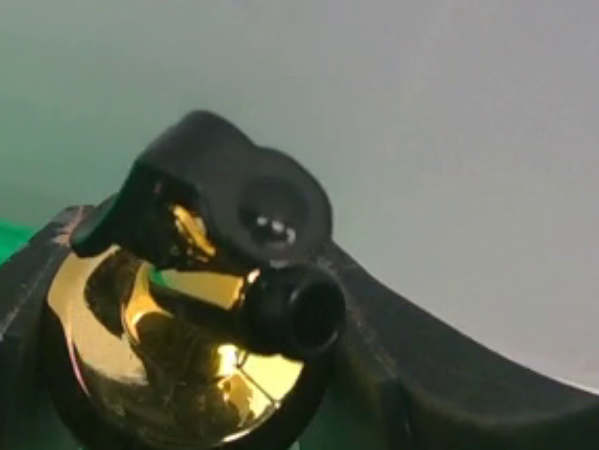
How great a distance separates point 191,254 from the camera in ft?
0.342

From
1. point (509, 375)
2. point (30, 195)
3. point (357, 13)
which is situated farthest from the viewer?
point (30, 195)

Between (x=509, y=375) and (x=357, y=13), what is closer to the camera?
(x=509, y=375)

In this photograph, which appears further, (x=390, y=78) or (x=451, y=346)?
(x=390, y=78)

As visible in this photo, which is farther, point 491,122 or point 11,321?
point 491,122

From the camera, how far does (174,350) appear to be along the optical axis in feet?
0.345

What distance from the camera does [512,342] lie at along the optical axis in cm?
37.9

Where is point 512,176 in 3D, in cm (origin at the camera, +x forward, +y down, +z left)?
(27.5, -1.6, -6.8)

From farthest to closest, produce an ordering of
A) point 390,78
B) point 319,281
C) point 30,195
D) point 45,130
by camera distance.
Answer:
1. point 30,195
2. point 45,130
3. point 390,78
4. point 319,281

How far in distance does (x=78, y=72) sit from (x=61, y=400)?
0.193m

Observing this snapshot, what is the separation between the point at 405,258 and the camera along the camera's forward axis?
1.104 ft

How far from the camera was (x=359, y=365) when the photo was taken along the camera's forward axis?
0.086 meters

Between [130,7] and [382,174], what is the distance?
4.11 inches

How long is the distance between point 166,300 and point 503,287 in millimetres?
253

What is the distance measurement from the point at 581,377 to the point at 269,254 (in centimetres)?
32.6

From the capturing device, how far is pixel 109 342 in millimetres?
105

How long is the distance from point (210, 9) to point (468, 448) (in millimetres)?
204

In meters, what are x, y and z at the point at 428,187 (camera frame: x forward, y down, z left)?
(0.290, -0.013, -0.043)

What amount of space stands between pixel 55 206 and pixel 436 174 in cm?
17.7

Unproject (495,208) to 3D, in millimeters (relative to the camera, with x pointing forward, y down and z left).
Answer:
(293, -6, -66)

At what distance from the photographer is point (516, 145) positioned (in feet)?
0.854

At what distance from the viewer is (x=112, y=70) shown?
26.9 centimetres

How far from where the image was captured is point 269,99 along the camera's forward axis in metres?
0.266
